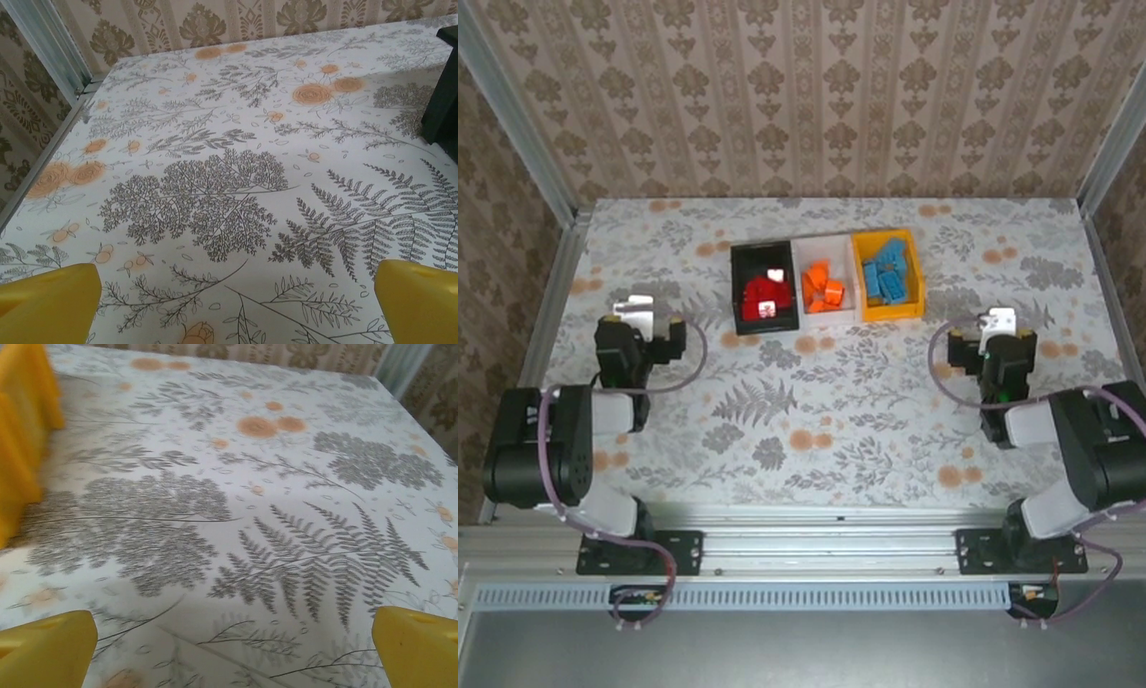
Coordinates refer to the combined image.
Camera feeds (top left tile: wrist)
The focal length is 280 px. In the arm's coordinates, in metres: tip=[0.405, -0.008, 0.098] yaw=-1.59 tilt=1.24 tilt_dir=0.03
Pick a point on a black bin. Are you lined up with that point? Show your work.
Black bin: pixel (444, 94)
Spot straight below the gripper: (257, 341)
Gap right in the image ≈ 0.151 m
Gap up in the image ≈ 0.143 m
Image right, in the arm's axes = (cos(yaw), sin(yaw)) = (cos(-1.59), sin(-1.59)) = (-0.019, -1.000)
Image up, in the arm's axes = (-sin(yaw), cos(yaw)) = (1.000, -0.019)
Move = gap right · image right + gap up · image up = 0.151 · (-0.019, -1.000) + 0.143 · (1.000, -0.019) = (0.140, -0.154) m
Goal = tip + move = (0.405, -0.008) + (0.140, -0.154) = (0.545, -0.162) m
Length of the move = √(0.140² + (-0.154)²) = 0.208 m
Lined up (within 0.02 m)? 0.208 ≥ 0.02, so no
